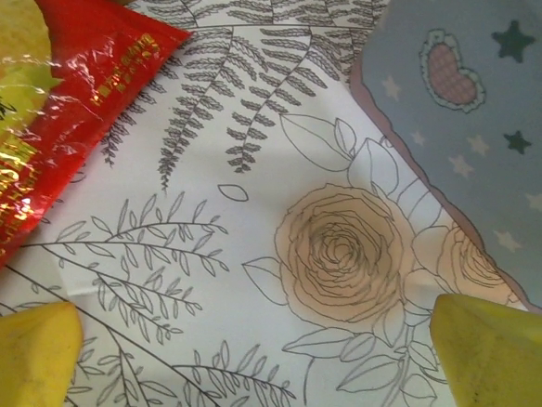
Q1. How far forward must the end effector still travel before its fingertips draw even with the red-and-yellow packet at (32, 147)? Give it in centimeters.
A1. Roughly 2.0 centimeters.

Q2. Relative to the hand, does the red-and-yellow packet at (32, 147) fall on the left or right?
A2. Left, as far as I can tell.

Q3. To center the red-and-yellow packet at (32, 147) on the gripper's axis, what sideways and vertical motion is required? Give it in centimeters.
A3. Go 5.9 centimeters to the left and 3.9 centimeters up.

